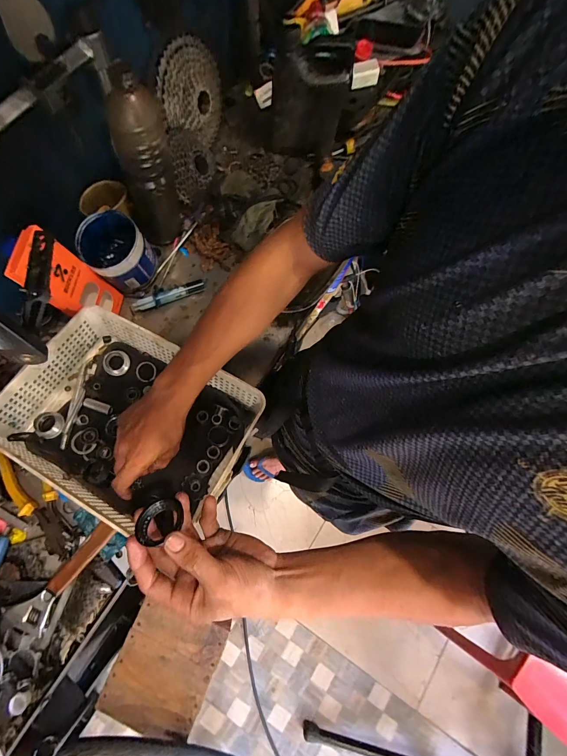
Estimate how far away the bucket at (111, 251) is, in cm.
55.7
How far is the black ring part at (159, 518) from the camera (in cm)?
30.8
